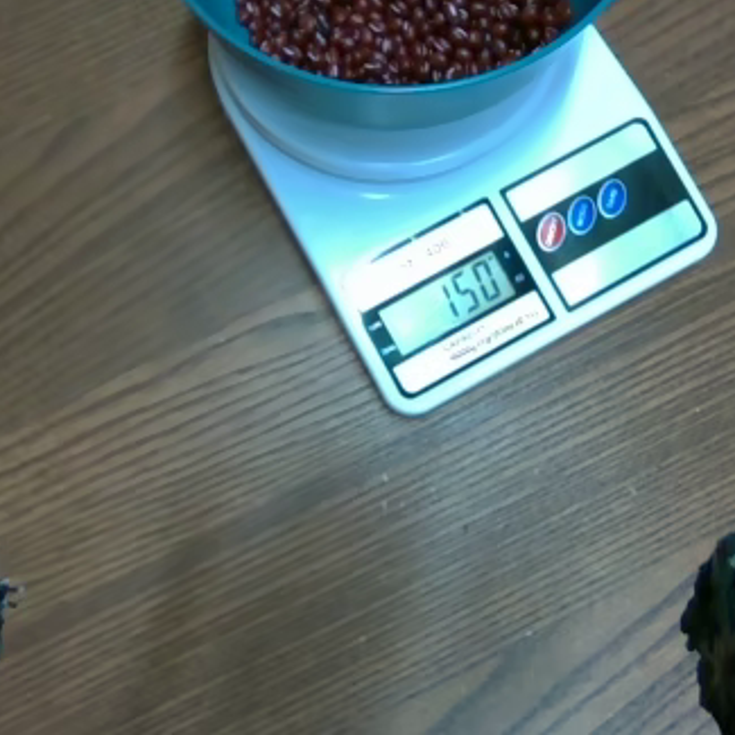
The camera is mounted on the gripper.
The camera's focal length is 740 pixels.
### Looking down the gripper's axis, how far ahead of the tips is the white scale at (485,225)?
210mm.

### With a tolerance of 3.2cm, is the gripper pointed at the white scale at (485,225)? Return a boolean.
False

